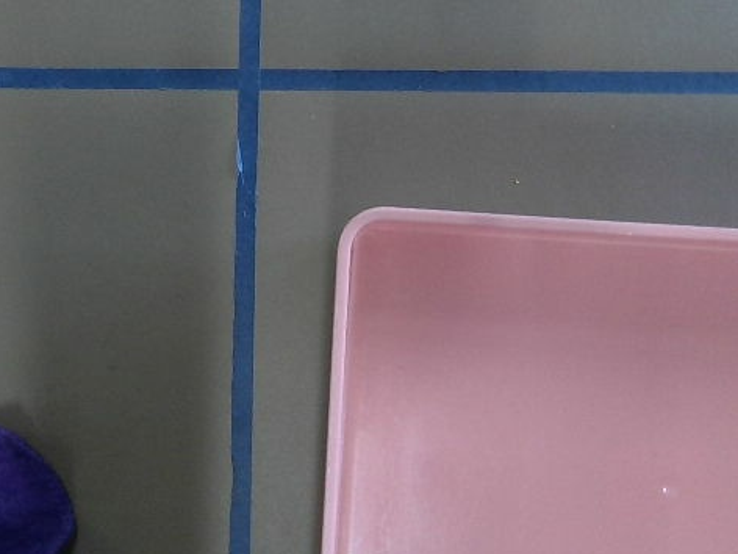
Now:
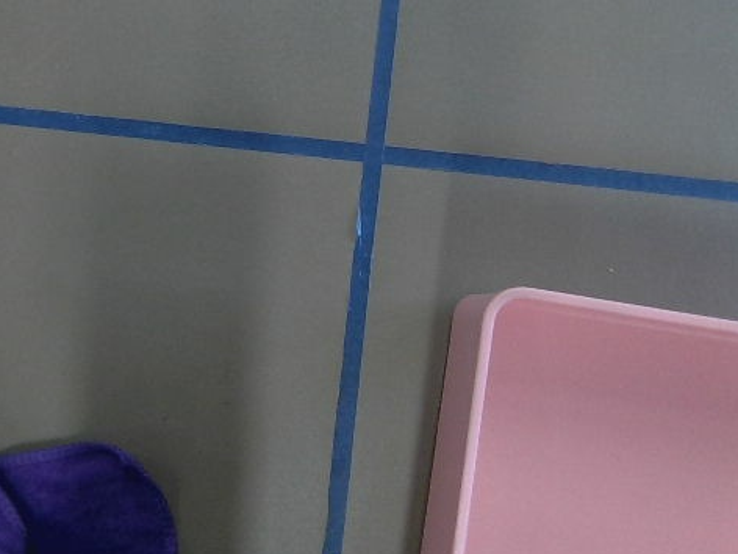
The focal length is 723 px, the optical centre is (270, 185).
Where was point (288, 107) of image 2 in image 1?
[149, 36]
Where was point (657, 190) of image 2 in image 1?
[562, 89]
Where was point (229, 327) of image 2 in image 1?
[108, 286]
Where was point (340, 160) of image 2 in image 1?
[214, 90]
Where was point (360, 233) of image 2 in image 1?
[241, 170]
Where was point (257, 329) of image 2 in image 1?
[139, 284]
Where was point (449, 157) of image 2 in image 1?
[331, 75]
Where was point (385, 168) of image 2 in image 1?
[262, 94]
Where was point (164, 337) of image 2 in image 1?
[40, 303]
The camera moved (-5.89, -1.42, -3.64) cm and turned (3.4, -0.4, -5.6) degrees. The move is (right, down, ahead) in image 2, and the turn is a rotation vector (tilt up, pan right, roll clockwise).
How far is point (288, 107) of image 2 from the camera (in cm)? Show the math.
Match in image 1: (149, 36)
Lens distortion: small
Without the rotation = (149, 36) rotated by (-3.4, 0.4, 5.6) degrees = (168, 70)
Disparity in x = 168 - 288 = -120 px
Pixels from centre = 168 - 270 = -102 px
Depth = (focal length * move right - pixels from centre * move ahead) / disparity = (723 * (-5.89) - (-102) * (-3.64)) / (-120) = (-4258.47 - 371.28) / (-120) = -4629.75 / (-120) = 38.6 cm
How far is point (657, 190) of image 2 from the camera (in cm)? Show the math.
Match in image 1: (562, 89)
Lens distortion: small
Without the rotation = (562, 89) rotated by (-3.4, 0.4, 5.6) degrees = (572, 161)
Disparity in x = 572 - 657 = -85 px
Pixels from centre = 572 - 270 = 302 px
Depth = (focal length * move right - pixels from centre * move ahead) / disparity = (723 * (-5.89) - 302 * (-3.64)) / (-85) = (-4258.47 - (-1099.28)) / (-85) = -3159.19 / (-85) = 37.2 cm
